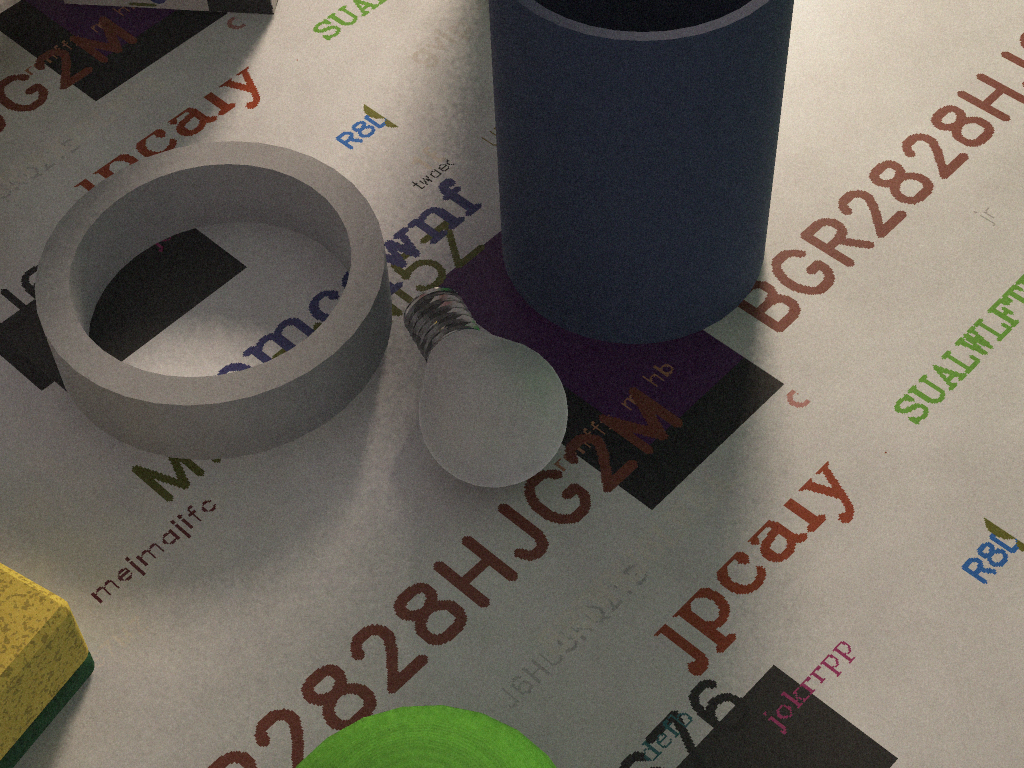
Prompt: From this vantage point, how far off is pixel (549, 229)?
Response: 47cm, roughly.

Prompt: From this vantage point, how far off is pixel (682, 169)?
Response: 44cm, roughly.

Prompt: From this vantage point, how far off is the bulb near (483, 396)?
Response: 44cm, roughly.

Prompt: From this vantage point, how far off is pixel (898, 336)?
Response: 49cm, roughly.

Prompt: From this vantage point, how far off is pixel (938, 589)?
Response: 44cm, roughly.

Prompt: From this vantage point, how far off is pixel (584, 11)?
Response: 49cm, roughly.

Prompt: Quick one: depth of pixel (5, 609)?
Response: I'd estimate 41cm.

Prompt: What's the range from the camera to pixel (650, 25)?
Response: I'd say 50cm.

